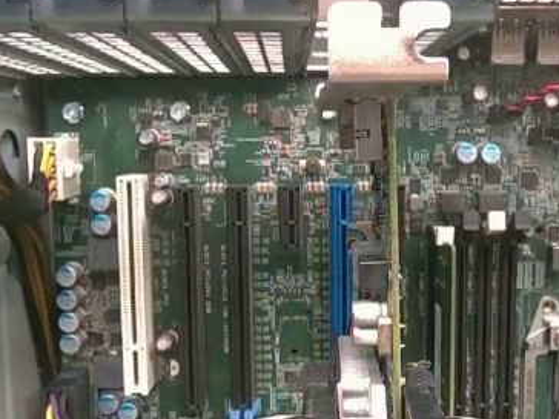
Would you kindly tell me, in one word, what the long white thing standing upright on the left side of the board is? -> Slot
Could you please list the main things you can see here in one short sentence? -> I can see a circuit board with expansion slots, capacitors, memory slots, cables, and a card with a metal bracket held by a gripper.
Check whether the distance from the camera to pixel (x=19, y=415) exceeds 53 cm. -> Nope
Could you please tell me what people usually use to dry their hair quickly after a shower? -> A hair dryer
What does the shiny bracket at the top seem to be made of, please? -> Silvery metal
